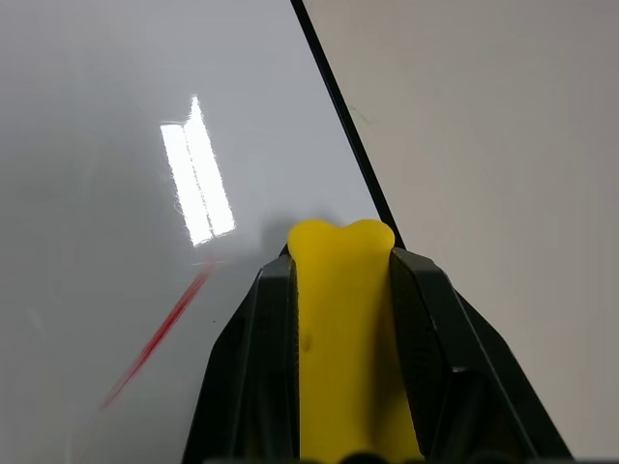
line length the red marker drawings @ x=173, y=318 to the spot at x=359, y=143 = 3.2in
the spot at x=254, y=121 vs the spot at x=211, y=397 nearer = The spot at x=211, y=397
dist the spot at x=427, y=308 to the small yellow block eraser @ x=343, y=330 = 1.0in
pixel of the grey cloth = No grey cloth in view
